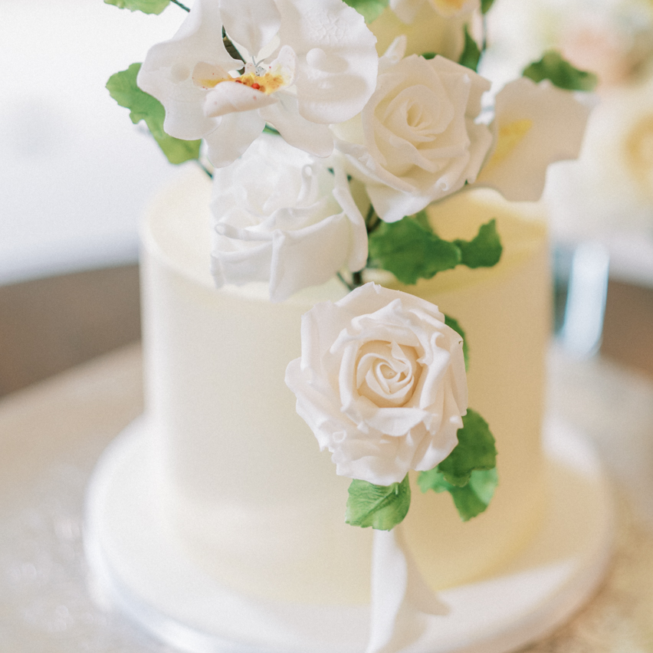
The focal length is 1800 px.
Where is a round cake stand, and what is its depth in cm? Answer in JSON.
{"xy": [342, 630], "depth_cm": 83.2}
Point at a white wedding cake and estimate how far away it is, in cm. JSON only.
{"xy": [277, 458], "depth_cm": 82.9}
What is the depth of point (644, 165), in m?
1.124
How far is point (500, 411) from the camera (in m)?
0.863
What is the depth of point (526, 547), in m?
0.914
